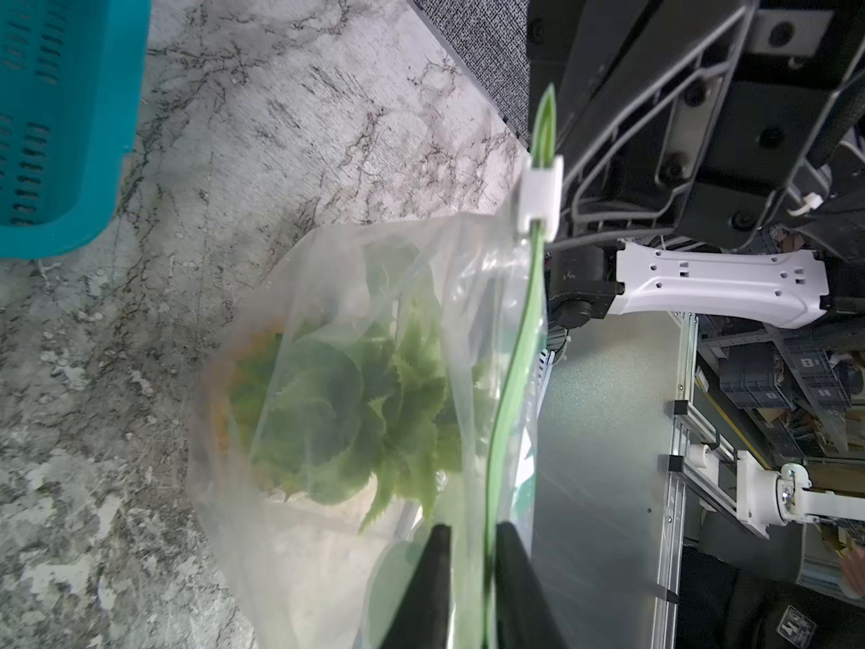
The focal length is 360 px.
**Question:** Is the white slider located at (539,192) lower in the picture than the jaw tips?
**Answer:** no

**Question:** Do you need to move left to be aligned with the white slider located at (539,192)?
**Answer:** no

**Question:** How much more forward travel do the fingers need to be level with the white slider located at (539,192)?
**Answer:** approx. 0.018 metres

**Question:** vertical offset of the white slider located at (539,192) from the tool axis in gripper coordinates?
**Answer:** up 0.078 metres

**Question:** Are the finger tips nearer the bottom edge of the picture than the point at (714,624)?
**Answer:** no

